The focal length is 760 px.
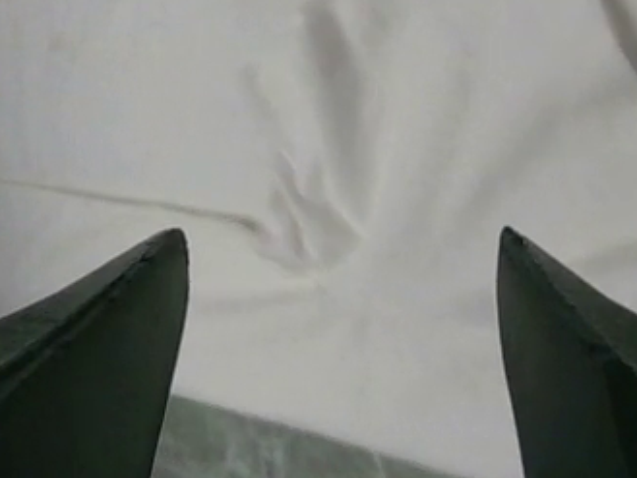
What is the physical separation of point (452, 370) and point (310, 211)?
0.310 ft

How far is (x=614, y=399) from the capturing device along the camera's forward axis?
76 millimetres

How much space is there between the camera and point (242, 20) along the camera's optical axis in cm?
34.8

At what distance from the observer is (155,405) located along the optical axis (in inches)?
5.22

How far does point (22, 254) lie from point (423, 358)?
0.329 m

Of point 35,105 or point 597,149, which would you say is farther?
point 35,105

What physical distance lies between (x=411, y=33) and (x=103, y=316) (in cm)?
21.7

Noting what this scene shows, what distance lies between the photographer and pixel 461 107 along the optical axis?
0.286 m

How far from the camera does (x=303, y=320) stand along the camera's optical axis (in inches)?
14.81

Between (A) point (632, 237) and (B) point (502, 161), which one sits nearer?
(A) point (632, 237)

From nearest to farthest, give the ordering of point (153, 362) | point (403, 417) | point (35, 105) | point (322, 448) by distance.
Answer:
point (153, 362) → point (403, 417) → point (322, 448) → point (35, 105)

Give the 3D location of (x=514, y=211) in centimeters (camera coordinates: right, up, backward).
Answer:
(7.4, 1.0, -28.4)

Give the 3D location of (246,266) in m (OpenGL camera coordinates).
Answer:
(-0.036, -0.013, -0.392)

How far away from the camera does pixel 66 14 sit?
0.436 meters

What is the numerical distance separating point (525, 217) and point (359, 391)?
12.8 cm

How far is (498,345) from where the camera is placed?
12.05 inches

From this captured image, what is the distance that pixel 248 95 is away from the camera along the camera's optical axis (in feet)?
1.175

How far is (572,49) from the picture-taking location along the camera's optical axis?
0.251 metres

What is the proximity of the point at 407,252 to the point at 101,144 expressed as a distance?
0.215m

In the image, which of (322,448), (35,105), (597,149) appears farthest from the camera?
(35,105)

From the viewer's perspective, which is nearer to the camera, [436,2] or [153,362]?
[153,362]

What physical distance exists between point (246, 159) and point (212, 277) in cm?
7.6

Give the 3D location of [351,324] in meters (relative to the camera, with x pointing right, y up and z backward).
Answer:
(0.016, -0.038, -0.356)
